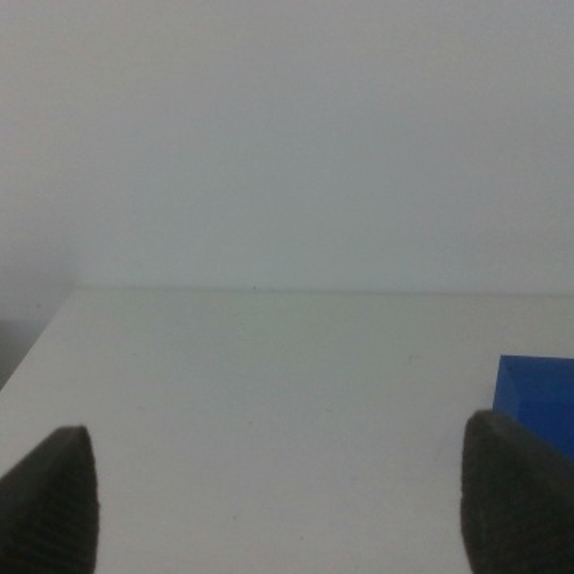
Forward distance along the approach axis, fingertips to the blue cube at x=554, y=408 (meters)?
~0.234 m
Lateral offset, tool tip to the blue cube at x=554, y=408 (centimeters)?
right by 15.2 cm
